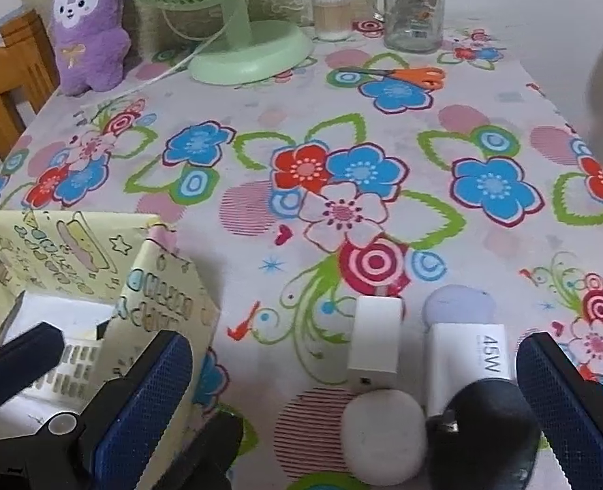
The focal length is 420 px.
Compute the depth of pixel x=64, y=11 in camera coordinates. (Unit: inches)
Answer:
18.6
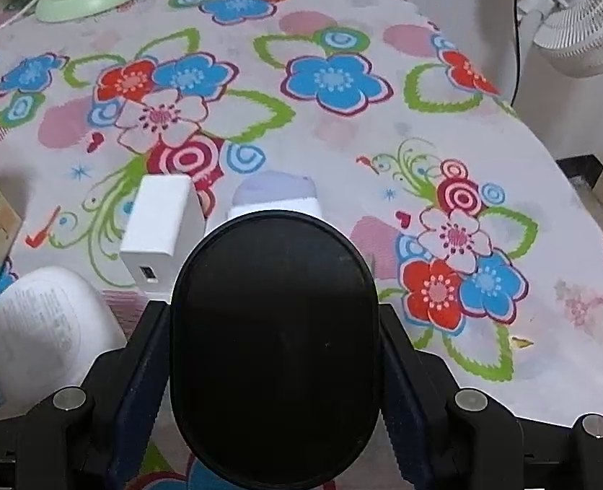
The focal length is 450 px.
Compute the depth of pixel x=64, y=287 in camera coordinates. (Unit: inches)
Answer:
4.9
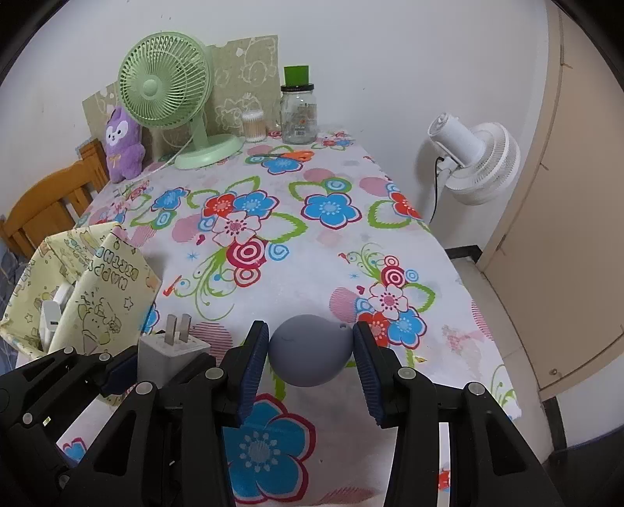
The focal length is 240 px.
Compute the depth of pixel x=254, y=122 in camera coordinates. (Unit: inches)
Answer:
19.1
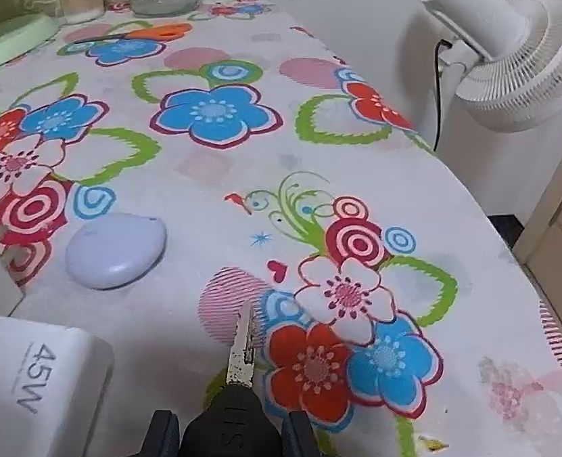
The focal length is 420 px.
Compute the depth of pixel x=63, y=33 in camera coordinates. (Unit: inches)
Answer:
16.5
